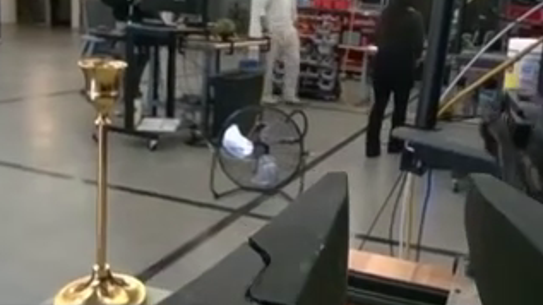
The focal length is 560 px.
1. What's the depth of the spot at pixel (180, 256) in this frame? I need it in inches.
111.9 in
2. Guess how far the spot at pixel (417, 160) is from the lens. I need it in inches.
46.0 in
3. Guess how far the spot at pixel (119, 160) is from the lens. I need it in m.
4.205 m
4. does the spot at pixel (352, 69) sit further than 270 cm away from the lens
yes
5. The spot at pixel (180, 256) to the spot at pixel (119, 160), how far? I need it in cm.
157.2 cm
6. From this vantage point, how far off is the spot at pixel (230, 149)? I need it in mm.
3609 mm
